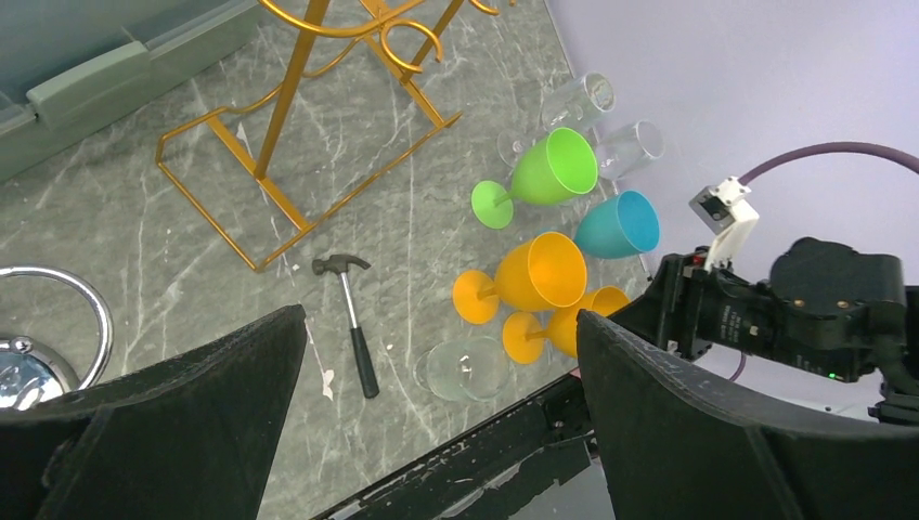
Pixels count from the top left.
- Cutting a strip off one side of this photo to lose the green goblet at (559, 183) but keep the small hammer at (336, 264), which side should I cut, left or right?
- Right.
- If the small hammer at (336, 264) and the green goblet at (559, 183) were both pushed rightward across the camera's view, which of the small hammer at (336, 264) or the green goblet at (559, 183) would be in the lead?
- The green goblet.
